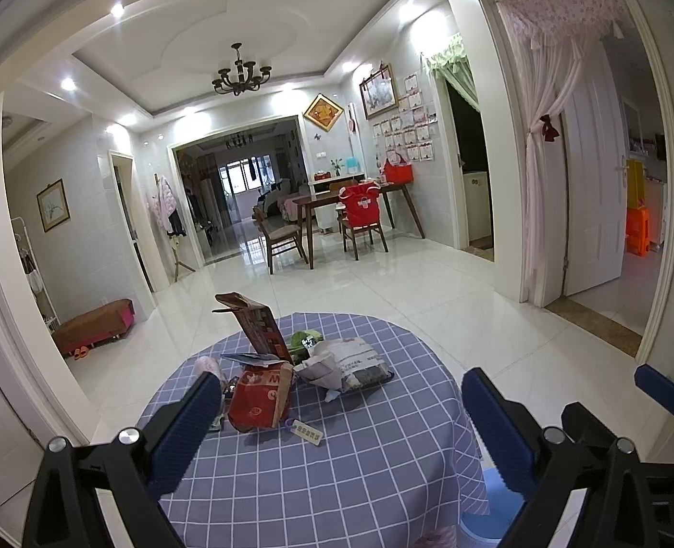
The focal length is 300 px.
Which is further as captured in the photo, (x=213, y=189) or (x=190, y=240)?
(x=213, y=189)

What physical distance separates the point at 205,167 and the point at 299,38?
114.01 inches

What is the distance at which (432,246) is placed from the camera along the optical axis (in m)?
3.119

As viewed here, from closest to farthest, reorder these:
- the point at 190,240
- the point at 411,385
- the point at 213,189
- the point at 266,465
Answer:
the point at 266,465
the point at 411,385
the point at 190,240
the point at 213,189

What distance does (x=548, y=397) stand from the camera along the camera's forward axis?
98.2 cm

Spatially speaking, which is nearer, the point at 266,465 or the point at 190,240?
the point at 266,465

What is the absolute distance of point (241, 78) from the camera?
2508 mm

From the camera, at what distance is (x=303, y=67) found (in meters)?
3.478

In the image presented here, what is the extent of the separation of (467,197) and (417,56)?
1577 mm

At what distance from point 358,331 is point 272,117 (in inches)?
176.03

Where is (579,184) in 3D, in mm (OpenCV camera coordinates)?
(1515, -594, 1339)

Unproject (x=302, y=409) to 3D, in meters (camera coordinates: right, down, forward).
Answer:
(-0.052, 0.198, 0.400)

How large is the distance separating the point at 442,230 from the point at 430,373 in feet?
9.474

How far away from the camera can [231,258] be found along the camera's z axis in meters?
4.442

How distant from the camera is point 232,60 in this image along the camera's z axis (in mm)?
2682

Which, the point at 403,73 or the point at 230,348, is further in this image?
the point at 403,73

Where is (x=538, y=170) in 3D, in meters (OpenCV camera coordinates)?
(1.124, -0.602, 1.313)

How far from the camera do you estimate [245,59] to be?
2787 mm

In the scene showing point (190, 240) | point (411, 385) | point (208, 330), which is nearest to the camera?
point (411, 385)

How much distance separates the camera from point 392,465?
0.275m

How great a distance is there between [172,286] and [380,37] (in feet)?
13.558

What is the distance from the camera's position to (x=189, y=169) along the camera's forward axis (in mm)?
4394

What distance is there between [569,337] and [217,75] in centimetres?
368.8
